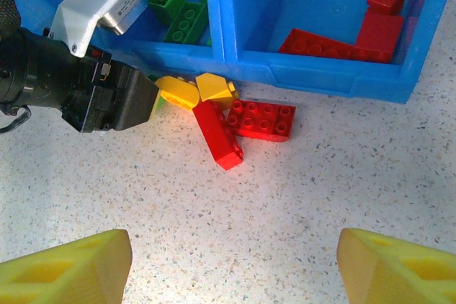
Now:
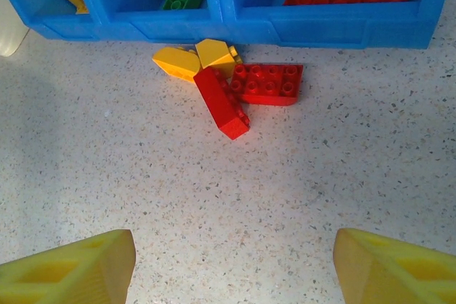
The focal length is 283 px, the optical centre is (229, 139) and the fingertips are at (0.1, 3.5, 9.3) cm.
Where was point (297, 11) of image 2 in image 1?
[294, 60]
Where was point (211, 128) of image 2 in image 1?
[206, 157]
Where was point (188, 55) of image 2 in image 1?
[188, 86]
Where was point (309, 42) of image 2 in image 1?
[302, 87]
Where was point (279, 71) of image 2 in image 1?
[274, 110]
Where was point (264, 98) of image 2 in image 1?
[259, 134]
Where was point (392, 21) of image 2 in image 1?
[378, 80]
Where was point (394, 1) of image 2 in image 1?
[379, 61]
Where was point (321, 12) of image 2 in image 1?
[315, 64]
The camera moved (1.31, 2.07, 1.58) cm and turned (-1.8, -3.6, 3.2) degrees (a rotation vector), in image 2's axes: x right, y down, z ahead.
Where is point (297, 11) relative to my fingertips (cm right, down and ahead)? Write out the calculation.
Match in image 1: (294, 60)
Lens distortion: small
Corrected for the turn = (294, 60) rotated by (1.8, 3.6, -3.2) degrees = (309, 45)
Disparity in y = 45 − 11 = 34 px
Pixels from centre = 45 − 139 = -94 px
Depth = (focal length × move down − pixels from centre × move ahead) / disparity = (283 × 2.07 − (-94) × 1.58) / 34 = (585.81 − (-148.52)) / 34 = 734.33 / 34 = 21.6 cm
Right of the camera = (x − centre x) × depth / focal length = (297 − 229) × 21.6 / 283 = 5.2 cm
Down from the camera = (y − centre y) × depth / focal length = (11 − 139) × 21.6 / 283 = -9.8 cm
Offset = (right, down, depth) − fingertips = (5.2, -9.8, 21.6) − (0.1, 3.5, 9.3) = (5.1, -13.3, 12.3) cm
Would the fingertips close on that exact spot? no
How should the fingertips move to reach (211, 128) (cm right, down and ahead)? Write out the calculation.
Match in image 1: (206, 157)
Lens distortion: small
Corrected for the turn = (206, 157) rotated by (1.8, 3.6, -3.2) degrees = (225, 149)
Disparity in y = 149 − 128 = 21 px
Pixels from centre = 149 − 139 = 10 px
Depth = (focal length × move down − pixels from centre × move ahead) / disparity = (283 × 2.07 − 10 × 1.58) / 21 = (585.81 − 15.8) / 21 = 570.01 / 21 = 27.1 cm
Right of the camera = (x − centre x) × depth / focal length = (211 − 229) × 27.1 / 283 = -1.7 cm
Down from the camera = (y − centre y) × depth / focal length = (128 − 139) × 27.1 / 283 = -1.1 cm
Offset = (right, down, depth) − fingertips = (-1.7, -1.1, 27.1) − (0.1, 3.5, 9.3) = (-1.8, -4.6, 17.8) cm
Would the fingertips close on that exact spot? no
